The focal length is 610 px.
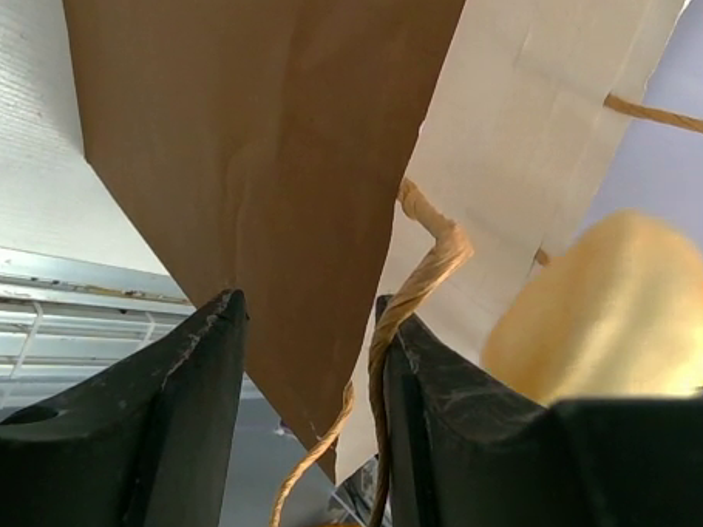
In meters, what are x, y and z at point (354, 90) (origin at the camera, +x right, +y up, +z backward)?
(0.001, 0.041, -0.142)

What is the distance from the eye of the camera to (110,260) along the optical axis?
449 millimetres

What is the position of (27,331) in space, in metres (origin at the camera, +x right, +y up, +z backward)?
(-0.240, -0.050, -0.441)

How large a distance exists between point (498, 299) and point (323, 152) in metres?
0.136

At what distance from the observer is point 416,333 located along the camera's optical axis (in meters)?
0.114

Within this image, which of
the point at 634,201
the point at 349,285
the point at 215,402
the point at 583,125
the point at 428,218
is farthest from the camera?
the point at 634,201

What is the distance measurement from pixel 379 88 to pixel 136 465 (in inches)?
3.78

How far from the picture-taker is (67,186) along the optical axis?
39.1 centimetres

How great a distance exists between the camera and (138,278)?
1.588 ft

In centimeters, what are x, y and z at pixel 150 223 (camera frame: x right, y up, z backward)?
(-9.8, 2.0, -29.3)

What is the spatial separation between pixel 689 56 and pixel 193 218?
838 millimetres

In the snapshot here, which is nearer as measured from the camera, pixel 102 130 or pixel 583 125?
pixel 583 125

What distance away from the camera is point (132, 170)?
0.974 feet

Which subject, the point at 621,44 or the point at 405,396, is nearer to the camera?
the point at 405,396

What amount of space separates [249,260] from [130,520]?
147 mm

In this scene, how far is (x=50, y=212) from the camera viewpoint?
0.395 metres

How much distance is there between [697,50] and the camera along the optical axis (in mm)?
830

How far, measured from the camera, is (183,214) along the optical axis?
25.4 cm

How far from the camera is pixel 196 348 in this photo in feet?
0.339

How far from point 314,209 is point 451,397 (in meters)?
0.094

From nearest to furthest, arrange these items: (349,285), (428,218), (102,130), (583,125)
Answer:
(428,218) < (349,285) < (583,125) < (102,130)

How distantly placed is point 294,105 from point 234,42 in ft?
0.116

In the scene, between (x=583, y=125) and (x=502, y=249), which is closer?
(x=583, y=125)
